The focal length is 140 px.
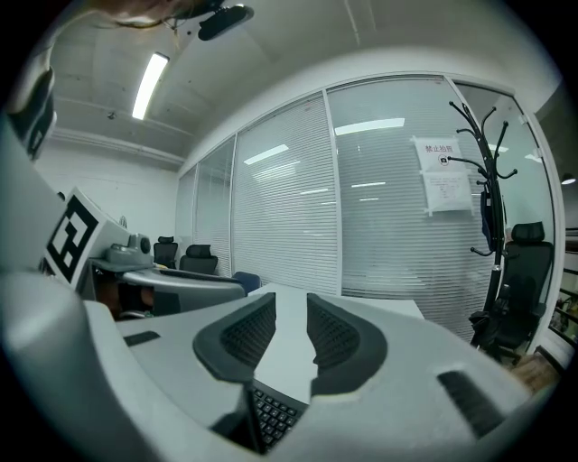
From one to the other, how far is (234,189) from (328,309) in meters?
1.506

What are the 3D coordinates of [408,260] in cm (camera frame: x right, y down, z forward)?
(66.4, 19.3, 60.6)

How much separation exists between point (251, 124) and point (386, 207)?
61.95 inches

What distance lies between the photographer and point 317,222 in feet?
2.937

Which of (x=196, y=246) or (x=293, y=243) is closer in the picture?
(x=293, y=243)

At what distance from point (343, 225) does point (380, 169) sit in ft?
1.374

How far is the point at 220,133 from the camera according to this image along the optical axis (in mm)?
1662

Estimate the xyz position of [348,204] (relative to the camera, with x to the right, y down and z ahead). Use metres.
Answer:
(0.363, -0.136, 0.805)

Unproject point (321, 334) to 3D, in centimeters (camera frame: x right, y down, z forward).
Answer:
(2.2, 7.5, 7.8)

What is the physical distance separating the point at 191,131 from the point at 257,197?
328.1 centimetres

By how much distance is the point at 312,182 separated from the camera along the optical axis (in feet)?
3.024

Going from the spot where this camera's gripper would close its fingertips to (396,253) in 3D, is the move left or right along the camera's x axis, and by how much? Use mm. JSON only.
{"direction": "right", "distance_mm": 607}

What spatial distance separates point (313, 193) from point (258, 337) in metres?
0.910

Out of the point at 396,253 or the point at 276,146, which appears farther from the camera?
the point at 276,146

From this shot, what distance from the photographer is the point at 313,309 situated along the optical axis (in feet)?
0.300

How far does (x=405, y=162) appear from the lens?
0.615m

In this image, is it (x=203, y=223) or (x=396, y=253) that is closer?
(x=396, y=253)

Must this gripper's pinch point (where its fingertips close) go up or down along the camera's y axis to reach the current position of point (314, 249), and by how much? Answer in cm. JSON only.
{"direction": "down", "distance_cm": 10.6}

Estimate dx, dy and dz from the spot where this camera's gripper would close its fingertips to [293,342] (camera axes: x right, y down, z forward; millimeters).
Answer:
(17, 368, 293)

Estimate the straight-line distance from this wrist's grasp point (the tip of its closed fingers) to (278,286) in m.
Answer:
0.965

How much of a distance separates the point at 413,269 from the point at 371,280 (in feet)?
0.820

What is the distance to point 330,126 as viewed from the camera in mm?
850

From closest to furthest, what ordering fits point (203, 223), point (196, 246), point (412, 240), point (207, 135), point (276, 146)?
point (412, 240), point (276, 146), point (196, 246), point (203, 223), point (207, 135)

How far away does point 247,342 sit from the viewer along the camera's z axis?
67 mm

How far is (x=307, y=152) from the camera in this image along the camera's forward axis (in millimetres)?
951

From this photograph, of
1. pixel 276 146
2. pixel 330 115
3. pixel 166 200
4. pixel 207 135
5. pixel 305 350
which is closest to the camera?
pixel 305 350

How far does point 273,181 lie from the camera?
1.103 meters
